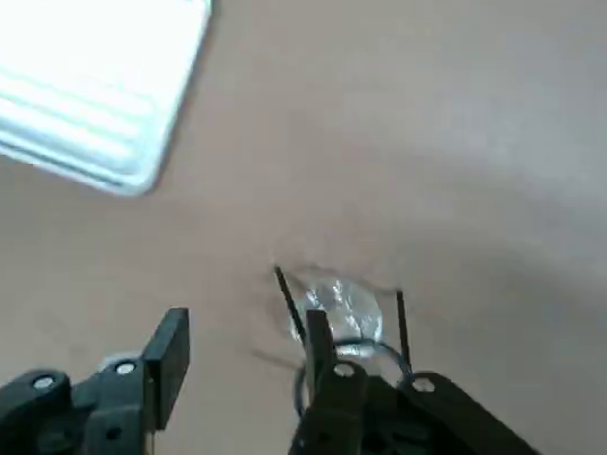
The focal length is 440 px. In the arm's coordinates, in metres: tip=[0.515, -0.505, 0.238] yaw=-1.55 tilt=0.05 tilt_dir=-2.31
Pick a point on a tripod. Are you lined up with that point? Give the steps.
Tripod: pixel (364, 341)
Spot straight below the gripper: (257, 202)
Error right in the picture ≈ 0.098 m
Error up in the picture ≈ -0.132 m
Picture right, in the arm's axes = (cos(yaw), sin(yaw)) = (cos(-1.55), sin(-1.55)) = (0.021, -1.000)
Picture up, in the arm's axes = (-sin(yaw), cos(yaw)) = (1.000, 0.021)
Move = error right × picture right + error up × picture up = 0.098 × (0.021, -1.000) + (-0.132) × (1.000, 0.021) = (-0.130, -0.101) m
Goal = tip + move = (0.515, -0.505) + (-0.130, -0.101) = (0.385, -0.606) m
Length of the move = √((-0.130)² + (-0.101)²) = 0.165 m
Lined up (within 0.02 m)? 0.165 ≥ 0.02, so no
